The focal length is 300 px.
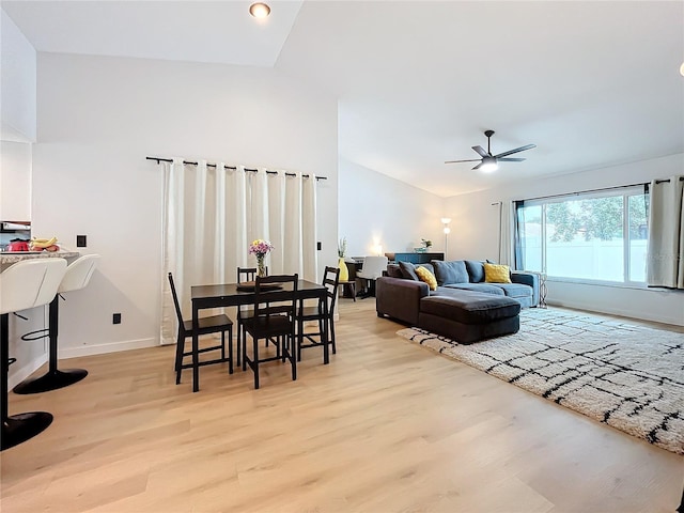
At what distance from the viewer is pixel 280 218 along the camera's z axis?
414 centimetres

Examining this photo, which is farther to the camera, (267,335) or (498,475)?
(267,335)

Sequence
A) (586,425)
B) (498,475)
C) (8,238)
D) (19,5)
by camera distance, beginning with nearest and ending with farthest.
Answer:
(498,475) → (586,425) → (19,5) → (8,238)

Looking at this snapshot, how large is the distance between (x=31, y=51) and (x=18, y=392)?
10.4 ft

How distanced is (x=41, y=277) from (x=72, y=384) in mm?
1241

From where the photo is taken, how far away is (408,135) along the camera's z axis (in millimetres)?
5367

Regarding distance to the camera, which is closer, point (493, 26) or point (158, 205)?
point (493, 26)

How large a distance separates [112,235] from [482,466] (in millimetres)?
3913

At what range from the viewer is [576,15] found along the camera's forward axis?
267 centimetres

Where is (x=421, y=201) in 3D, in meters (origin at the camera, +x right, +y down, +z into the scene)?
(2.13, -1.47, 8.16)

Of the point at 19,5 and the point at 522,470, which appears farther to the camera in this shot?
the point at 19,5

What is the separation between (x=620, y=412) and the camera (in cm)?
206

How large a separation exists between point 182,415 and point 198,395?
10.7 inches

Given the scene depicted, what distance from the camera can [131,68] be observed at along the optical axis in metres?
3.42

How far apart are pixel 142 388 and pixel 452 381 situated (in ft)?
8.43

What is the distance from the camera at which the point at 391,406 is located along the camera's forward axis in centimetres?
220

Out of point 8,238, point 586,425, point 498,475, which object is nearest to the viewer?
point 498,475

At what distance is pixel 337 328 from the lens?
169 inches

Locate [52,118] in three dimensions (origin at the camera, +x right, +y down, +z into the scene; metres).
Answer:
(-2.96, -1.42, 3.12)

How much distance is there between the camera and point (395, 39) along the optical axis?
10.7 ft

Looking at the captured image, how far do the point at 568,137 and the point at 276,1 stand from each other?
438 centimetres

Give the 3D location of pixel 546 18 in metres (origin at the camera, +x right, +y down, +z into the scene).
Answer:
(1.84, -2.14, 2.75)

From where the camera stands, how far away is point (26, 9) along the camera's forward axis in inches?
103
